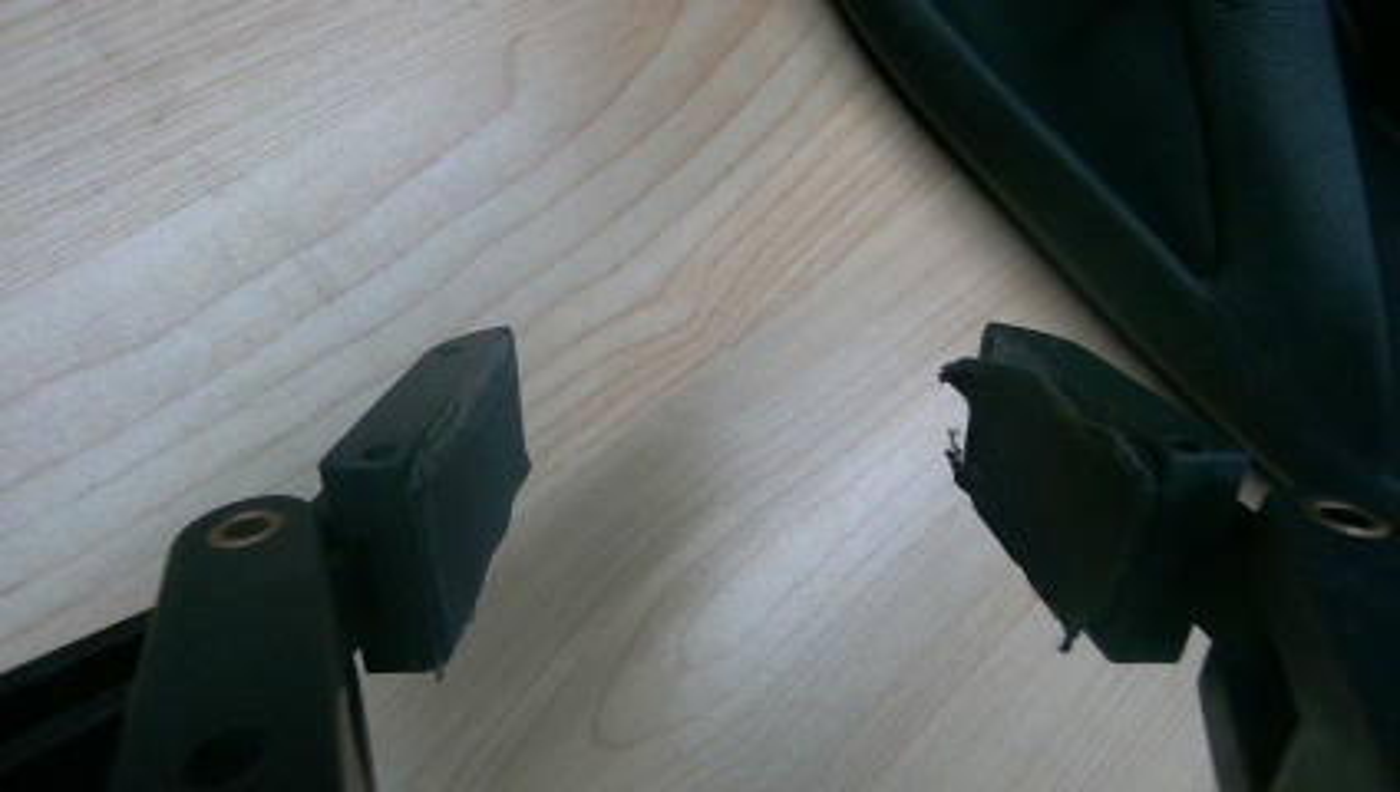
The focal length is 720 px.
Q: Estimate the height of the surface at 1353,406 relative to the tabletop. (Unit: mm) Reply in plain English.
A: It's 30 mm up.
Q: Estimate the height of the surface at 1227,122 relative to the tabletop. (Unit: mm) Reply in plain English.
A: Its height is 34 mm.
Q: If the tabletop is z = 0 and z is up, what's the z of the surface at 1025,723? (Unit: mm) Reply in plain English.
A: It's 0 mm up.
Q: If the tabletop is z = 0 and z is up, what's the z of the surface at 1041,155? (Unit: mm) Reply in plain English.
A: It's 18 mm up.
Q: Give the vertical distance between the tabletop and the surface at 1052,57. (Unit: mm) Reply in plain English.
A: It's 19 mm up.
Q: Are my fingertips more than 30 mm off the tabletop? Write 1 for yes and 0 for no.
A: 1
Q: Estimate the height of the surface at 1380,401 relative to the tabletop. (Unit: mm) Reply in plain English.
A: Its height is 33 mm.
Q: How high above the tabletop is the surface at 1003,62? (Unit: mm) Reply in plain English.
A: Its height is 20 mm.
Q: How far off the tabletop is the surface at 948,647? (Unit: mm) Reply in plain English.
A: Its height is 0 mm.
